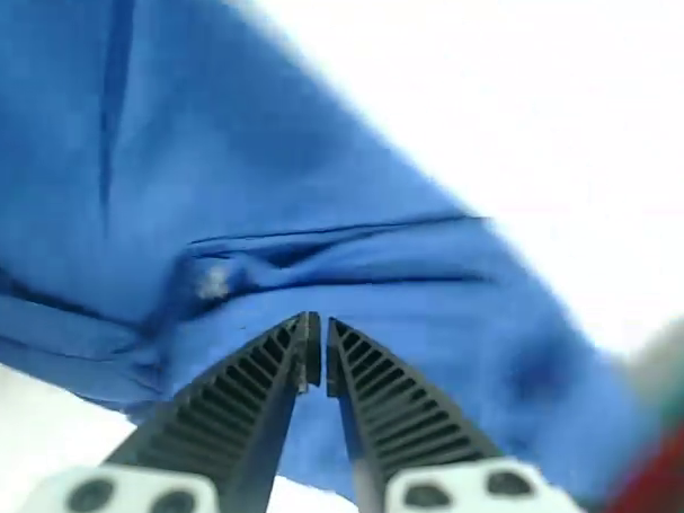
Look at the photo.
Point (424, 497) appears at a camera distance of 0.075 m.
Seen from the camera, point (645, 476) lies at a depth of 0.185 m.
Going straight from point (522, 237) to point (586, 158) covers 0.033 m.
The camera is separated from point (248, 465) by 0.085 m.
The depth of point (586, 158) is 0.170 m.
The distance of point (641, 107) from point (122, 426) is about 0.207 m.
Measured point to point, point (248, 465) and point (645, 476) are 0.168 m apart.
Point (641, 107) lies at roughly 0.167 m from the camera.
